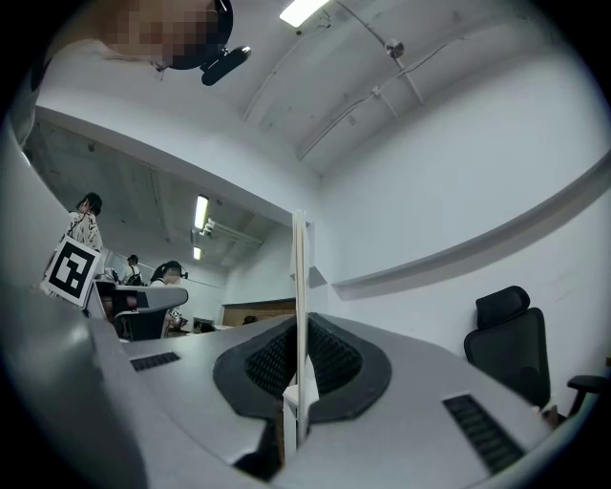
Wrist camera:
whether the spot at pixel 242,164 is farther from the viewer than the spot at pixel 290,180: Nope.
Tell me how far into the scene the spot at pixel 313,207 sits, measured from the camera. Approximately 1.76 m.
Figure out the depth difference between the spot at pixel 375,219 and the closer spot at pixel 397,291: Approximately 0.21 m.
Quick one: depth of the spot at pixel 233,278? Approximately 4.85 m.
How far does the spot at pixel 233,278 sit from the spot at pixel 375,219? Approximately 5.18 m.
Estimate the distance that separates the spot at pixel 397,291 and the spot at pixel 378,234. Approximately 0.47 m.
